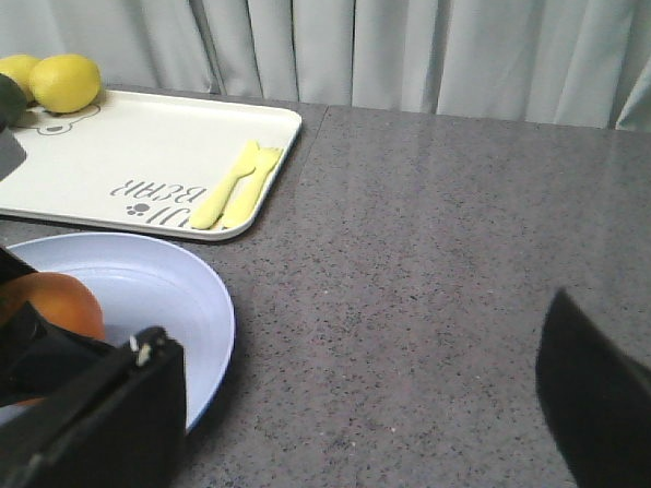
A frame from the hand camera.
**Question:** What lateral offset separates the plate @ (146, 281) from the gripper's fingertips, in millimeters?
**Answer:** 152 mm left

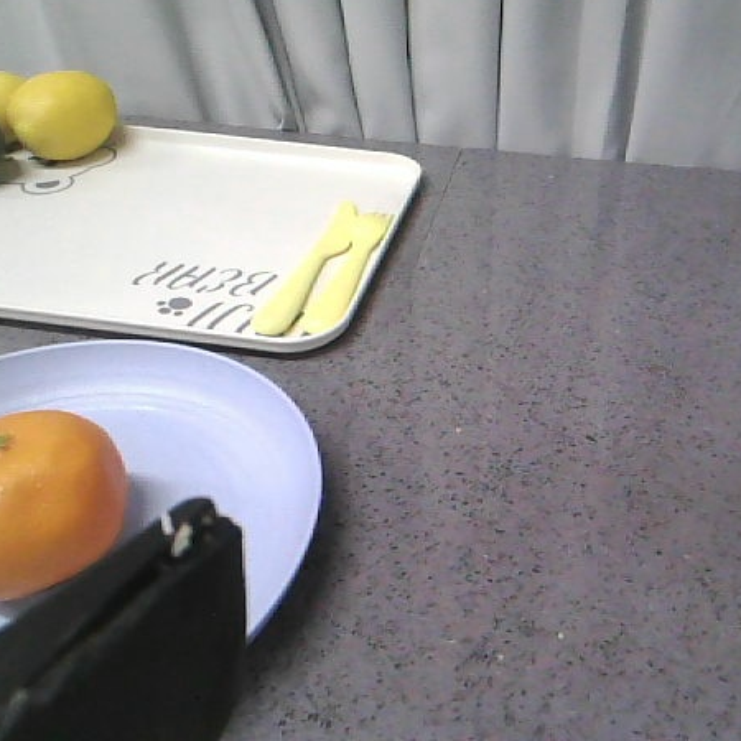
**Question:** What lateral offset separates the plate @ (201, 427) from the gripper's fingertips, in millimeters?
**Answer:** 143 mm left

